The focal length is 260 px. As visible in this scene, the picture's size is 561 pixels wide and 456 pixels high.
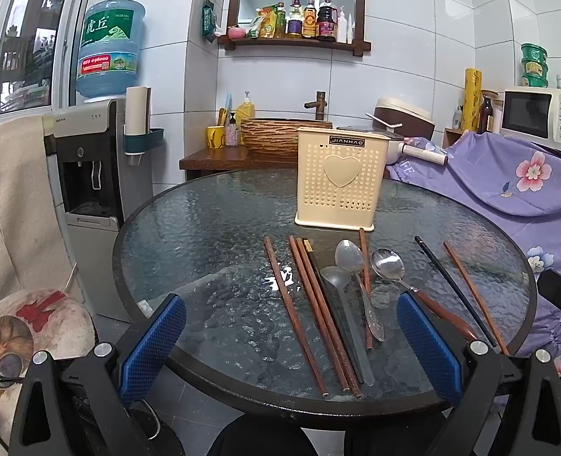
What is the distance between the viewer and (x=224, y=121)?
122.9 centimetres

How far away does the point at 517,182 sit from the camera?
2.097 feet

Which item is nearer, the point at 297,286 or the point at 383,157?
the point at 297,286

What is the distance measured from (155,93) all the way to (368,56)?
3.435ft

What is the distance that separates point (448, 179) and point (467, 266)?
0.627 meters

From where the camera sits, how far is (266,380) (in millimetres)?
175

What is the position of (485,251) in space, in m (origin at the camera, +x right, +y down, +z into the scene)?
(0.357, 0.045, 0.357)

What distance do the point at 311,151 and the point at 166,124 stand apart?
2.666 ft

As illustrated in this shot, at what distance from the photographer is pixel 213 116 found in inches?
48.83

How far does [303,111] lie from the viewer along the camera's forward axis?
49.43 inches

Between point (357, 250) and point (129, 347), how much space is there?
0.290 meters

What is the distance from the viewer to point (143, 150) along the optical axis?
2.586 ft

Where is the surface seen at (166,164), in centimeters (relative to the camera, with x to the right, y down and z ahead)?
(-47.9, -25.9, 100.7)

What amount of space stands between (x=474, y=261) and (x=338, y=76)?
1.177 m

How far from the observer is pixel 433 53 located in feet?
3.401

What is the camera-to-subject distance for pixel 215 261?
1.067 ft

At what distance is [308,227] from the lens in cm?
42.8

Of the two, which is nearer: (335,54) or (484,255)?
(484,255)

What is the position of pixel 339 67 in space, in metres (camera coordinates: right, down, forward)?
(0.298, -0.818, 1.144)

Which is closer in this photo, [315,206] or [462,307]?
[462,307]

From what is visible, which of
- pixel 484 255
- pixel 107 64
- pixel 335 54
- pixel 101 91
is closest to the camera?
pixel 484 255

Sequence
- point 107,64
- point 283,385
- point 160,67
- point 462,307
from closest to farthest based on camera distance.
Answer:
point 283,385, point 462,307, point 107,64, point 160,67

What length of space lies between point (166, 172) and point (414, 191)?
93.7cm
